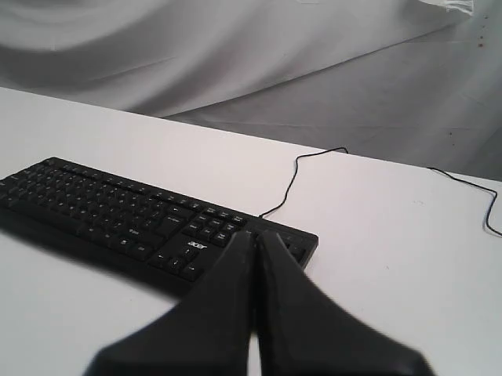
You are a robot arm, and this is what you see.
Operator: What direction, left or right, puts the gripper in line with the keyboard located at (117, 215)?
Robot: Left, as far as I can tell.
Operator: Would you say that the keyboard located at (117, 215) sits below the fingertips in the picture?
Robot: No.
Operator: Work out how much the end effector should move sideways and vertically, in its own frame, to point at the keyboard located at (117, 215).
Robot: Go 15.7 centimeters left and 13.7 centimeters down.
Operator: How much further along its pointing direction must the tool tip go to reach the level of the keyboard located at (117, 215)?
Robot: Something like 31.7 centimeters.
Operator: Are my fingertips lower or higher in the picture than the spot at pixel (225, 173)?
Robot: In the picture, the fingertips appear lower than the spot at pixel (225, 173).
